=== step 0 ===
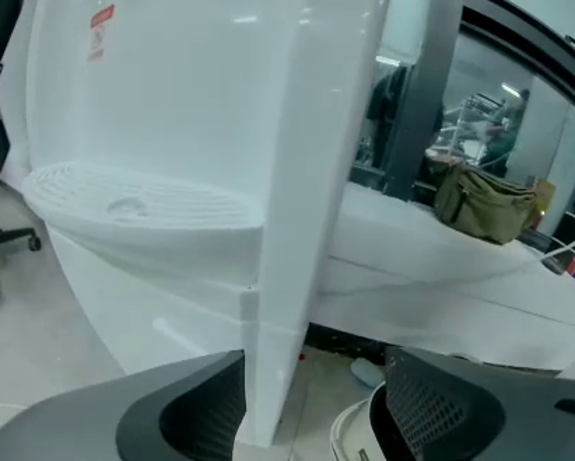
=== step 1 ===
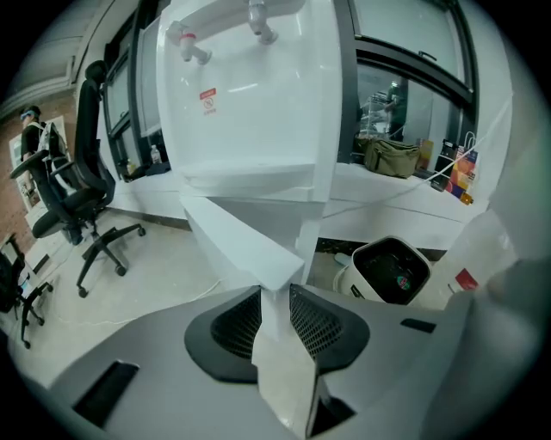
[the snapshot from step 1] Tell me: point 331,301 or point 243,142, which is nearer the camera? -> point 331,301
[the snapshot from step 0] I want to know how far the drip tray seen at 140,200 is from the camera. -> 3.8 inches
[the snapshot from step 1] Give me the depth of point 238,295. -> 3.4 inches
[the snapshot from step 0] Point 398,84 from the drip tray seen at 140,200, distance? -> 27.4 inches
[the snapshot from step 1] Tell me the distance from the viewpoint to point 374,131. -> 22.9 inches
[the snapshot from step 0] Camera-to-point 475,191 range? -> 13.7 inches
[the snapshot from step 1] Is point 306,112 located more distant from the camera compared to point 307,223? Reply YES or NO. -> NO
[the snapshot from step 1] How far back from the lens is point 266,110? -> 5.9 inches
